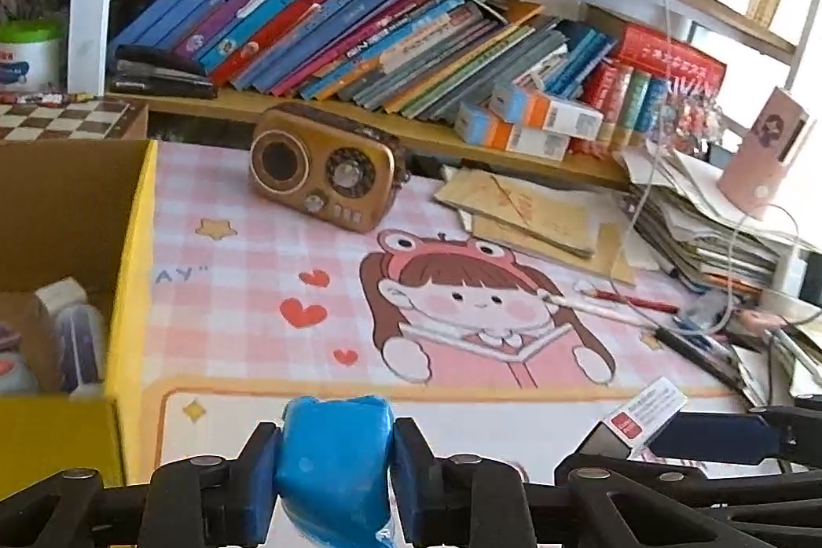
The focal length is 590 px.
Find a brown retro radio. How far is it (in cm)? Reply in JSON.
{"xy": [328, 179], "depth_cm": 51.3}
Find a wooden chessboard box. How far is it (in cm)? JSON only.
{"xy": [13, 118], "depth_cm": 50.1}
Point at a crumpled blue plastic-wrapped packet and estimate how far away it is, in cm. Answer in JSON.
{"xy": [337, 482], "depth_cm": 12.7}
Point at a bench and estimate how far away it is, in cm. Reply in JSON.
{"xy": [261, 301], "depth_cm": 42.1}
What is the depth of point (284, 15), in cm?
64.4
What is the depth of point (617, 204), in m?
0.717
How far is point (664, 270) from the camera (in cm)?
61.5
